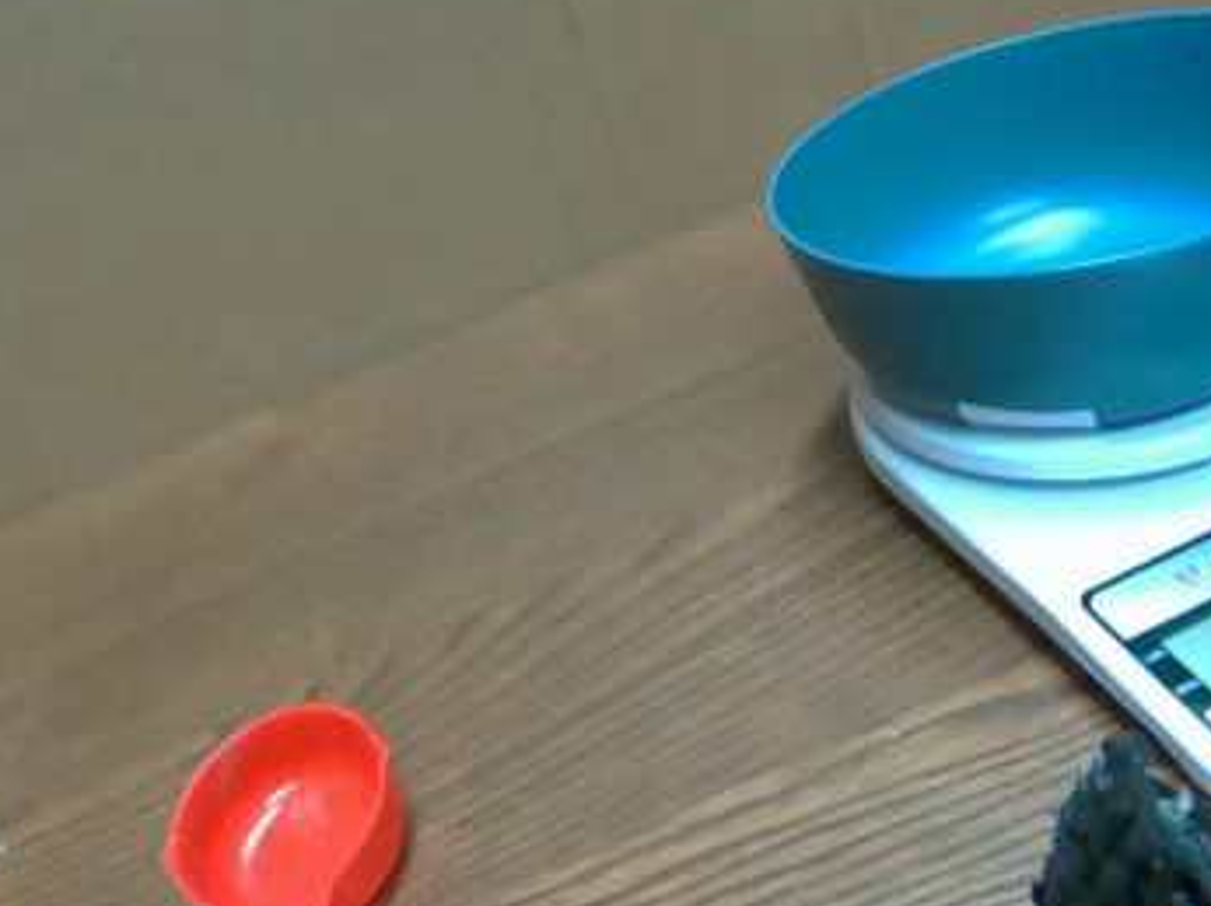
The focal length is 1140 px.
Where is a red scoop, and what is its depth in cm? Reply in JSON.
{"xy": [285, 848], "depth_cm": 32.2}
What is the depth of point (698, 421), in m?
0.453
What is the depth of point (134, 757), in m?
0.398
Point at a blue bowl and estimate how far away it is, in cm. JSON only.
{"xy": [1076, 215], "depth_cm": 39.1}
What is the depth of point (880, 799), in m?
0.282
